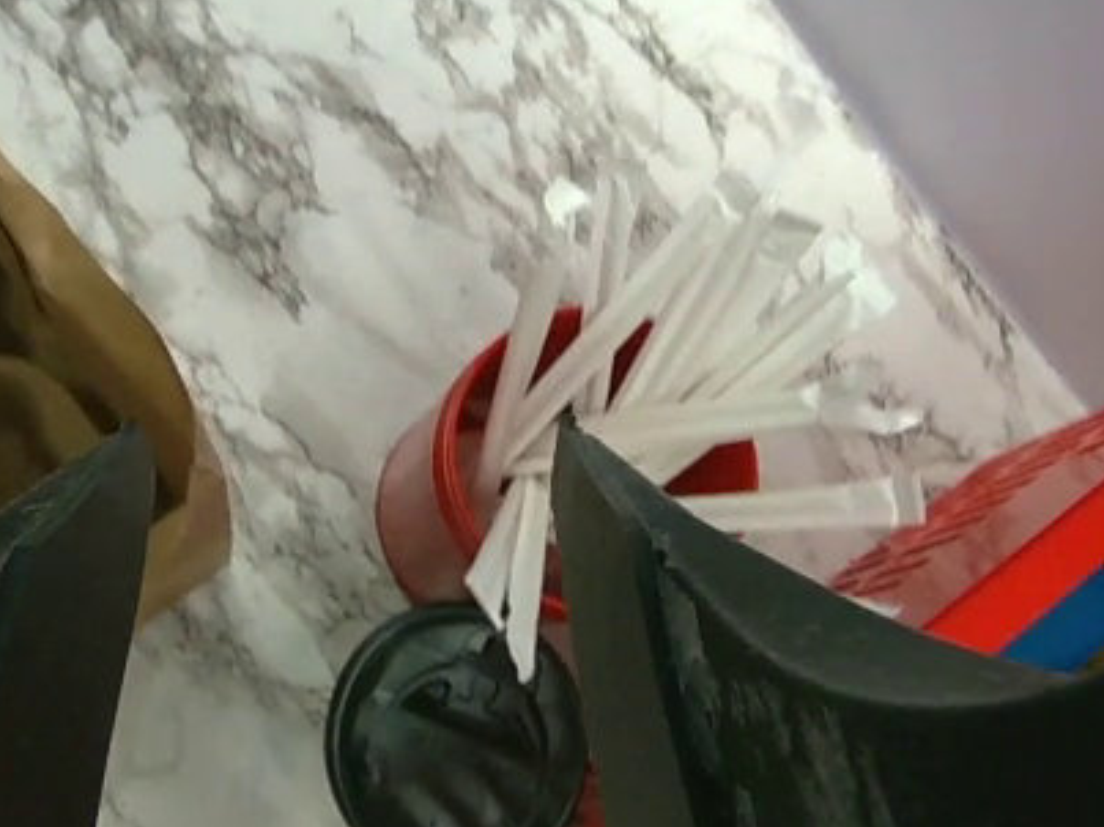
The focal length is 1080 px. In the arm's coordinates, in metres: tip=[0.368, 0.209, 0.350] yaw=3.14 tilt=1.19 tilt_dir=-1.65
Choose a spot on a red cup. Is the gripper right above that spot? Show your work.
Red cup: pixel (445, 461)
Spot straight below the gripper: (239, 604)
Offset right in the image ≈ 0.059 m
Offset up in the image ≈ 0.036 m
Image right, in the arm's axes = (cos(yaw), sin(yaw)) = (cos(3.14), sin(3.14)) = (-1.000, 0.002)
Image up, in the arm's axes = (-sin(yaw), cos(yaw)) = (-0.002, -1.000)
Move = offset right × image right + offset up × image up = 0.059 × (-1.000, 0.002) + 0.036 × (-0.002, -1.000) = (-0.059, -0.036) m
Goal = tip + move = (0.368, 0.209) + (-0.059, -0.036) = (0.309, 0.173) m
Distance to move = √((-0.059)² + (-0.036)²) = 0.069 m
Lined up (within 0.02 m)? 0.069 ≥ 0.02, so no
